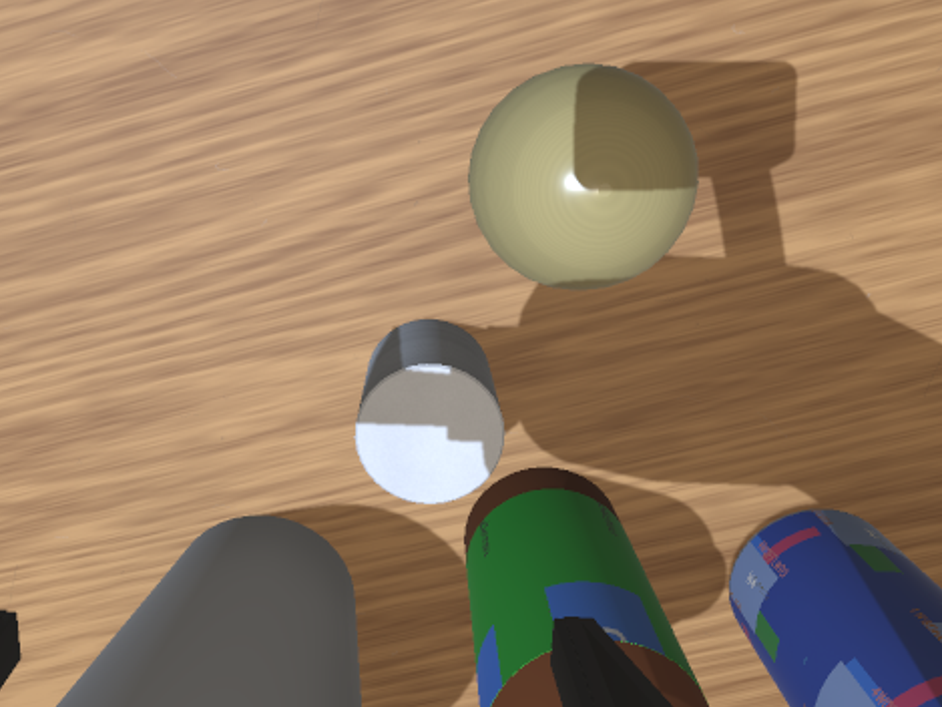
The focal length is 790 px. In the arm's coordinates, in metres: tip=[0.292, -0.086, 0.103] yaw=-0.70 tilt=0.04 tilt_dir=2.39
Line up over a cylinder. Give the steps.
Cylinder: pixel (428, 414)
Spot straight below the gripper: (371, 313)
Error right in the image ≈ 0.018 m
Error up in the image ≈ -0.014 m
Image right, in the arm's axes = (cos(yaw), sin(yaw)) = (cos(-0.70), sin(-0.70)) = (0.765, -0.644)
Image up, in the arm's axes = (-sin(yaw), cos(yaw)) = (0.644, 0.765)
Move = error right * image right + error up * image up = 0.018 * (0.765, -0.644) + (-0.014) * (0.644, 0.765) = (0.005, -0.022) m
Target = tip + move = (0.292, -0.086) + (0.005, -0.022) = (0.297, -0.108) m
Distance to move = sqrt(0.005^2 + (-0.022)^2) = 0.023 m
Lined up before moving (within 0.02 m)? 0.023 >= 0.02, so no
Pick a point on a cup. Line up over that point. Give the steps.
Cup: pixel (221, 669)
Spot straight below the gripper: (371, 313)
Error right in the image ≈ -0.026 m
Error up in the image ≈ -0.060 m
Image right, in the arm's axes = (cos(yaw), sin(yaw)) = (cos(-0.70), sin(-0.70)) = (0.765, -0.644)
Image up, in the arm's axes = (-sin(yaw), cos(yaw)) = (0.644, 0.765)
Move = error right * image right + error up * image up = -0.026 * (0.765, -0.644) + (-0.060) * (0.644, 0.765) = (-0.059, -0.029) m
Target = tip + move = (0.292, -0.086) + (-0.059, -0.029) = (0.233, -0.115) m
Distance to move = sqrt((-0.059)^2 + (-0.029)^2) = 0.066 m
Lined up before moving (within 0.02 m)? 0.066 >= 0.02, so no
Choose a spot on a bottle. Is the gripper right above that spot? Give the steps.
Bottle: pixel (539, 577)
Spot straight below the gripper: (371, 313)
Error right in the image ≈ 0.046 m
Error up in the image ≈ -0.050 m
Image right, in the arm's axes = (cos(yaw), sin(yaw)) = (cos(-0.70), sin(-0.70)) = (0.765, -0.644)
Image up, in the arm's axes = (-sin(yaw), cos(yaw)) = (0.644, 0.765)
Move = error right * image right + error up * image up = 0.046 * (0.765, -0.644) + (-0.050) * (0.644, 0.765) = (0.003, -0.068) m
Target = tip + move = (0.292, -0.086) + (0.003, -0.068) = (0.295, -0.154) m
Distance to move = sqrt(0.003^2 + (-0.068)^2) = 0.068 m
Lined up (within 0.02 m)? 0.068 >= 0.02, so no
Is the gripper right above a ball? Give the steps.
Ball: pixel (583, 177)
Spot straight below the gripper: (371, 313)
Error right in the image ≈ 0.049 m
Error up in the image ≈ 0.048 m
Image right, in the arm's axes = (cos(yaw), sin(yaw)) = (cos(-0.70), sin(-0.70)) = (0.765, -0.644)
Image up, in the arm's axes = (-sin(yaw), cos(yaw)) = (0.644, 0.765)
Move = error right * image right + error up * image up = 0.049 * (0.765, -0.644) + 0.048 * (0.644, 0.765) = (0.068, 0.005) m
Target = tip + move = (0.292, -0.086) + (0.068, 0.005) = (0.360, -0.081) m
Distance to move = sqrt(0.068^2 + 0.005^2) = 0.068 m
Lined up (within 0.02 m)? 0.068 >= 0.02, so no
